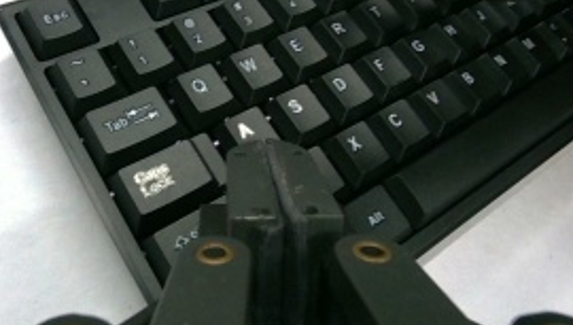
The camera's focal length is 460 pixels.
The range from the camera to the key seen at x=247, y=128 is 13.3 centimetres.
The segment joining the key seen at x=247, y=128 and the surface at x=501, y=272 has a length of 9.9 centimetres.
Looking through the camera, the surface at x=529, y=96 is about 17.8 centimetres away.
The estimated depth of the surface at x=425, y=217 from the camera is 14.2 centimetres.
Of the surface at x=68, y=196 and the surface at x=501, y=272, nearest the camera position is the surface at x=68, y=196.
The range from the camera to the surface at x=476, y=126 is 16.4 centimetres.
